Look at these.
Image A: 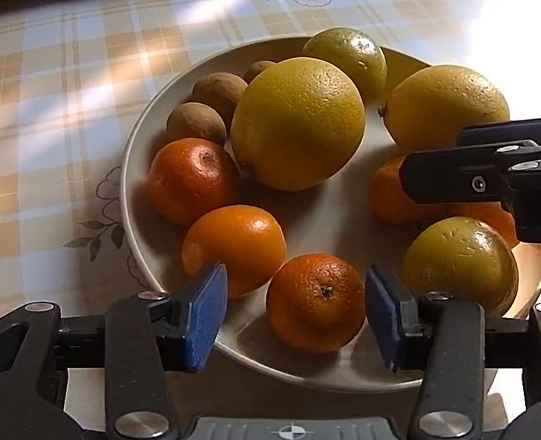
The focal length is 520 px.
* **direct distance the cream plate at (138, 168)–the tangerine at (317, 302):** 108 millimetres
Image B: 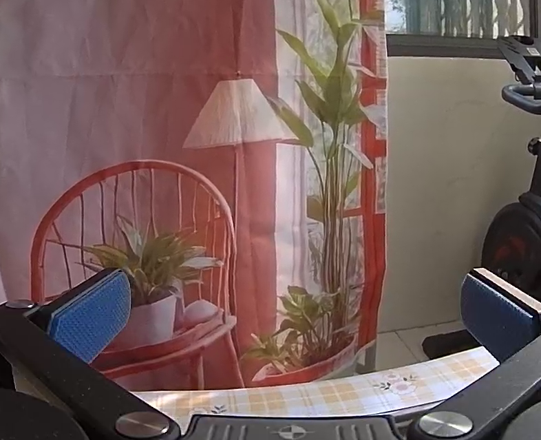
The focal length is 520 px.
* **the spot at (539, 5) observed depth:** 1698 millimetres
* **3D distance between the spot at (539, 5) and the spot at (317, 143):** 1297 millimetres
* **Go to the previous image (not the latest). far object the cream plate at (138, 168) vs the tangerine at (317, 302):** the cream plate
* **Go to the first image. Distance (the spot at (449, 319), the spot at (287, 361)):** 91 millimetres
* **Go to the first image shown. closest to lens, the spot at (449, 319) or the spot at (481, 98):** the spot at (449, 319)
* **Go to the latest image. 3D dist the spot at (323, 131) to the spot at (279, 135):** 135 millimetres
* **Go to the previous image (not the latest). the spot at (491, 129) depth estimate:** 193 millimetres
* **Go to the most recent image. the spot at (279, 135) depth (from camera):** 1033 millimetres
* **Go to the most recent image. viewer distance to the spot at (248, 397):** 735 millimetres
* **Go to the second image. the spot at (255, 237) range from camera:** 1054 millimetres
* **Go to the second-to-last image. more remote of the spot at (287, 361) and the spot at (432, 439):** the spot at (287, 361)
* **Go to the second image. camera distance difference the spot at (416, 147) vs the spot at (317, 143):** 558 millimetres
